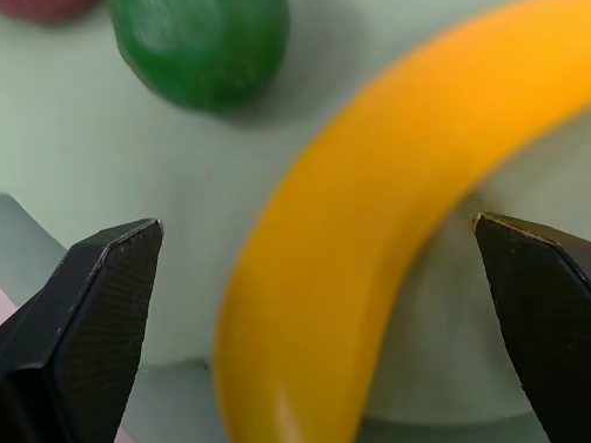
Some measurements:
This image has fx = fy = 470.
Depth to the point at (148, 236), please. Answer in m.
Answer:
0.093 m
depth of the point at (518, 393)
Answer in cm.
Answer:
9.1 cm
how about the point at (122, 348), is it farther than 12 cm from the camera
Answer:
nope
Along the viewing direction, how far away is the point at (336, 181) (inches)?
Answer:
3.9 in
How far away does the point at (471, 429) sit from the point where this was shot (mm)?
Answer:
88 mm
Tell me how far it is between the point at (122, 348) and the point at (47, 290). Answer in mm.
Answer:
18 mm
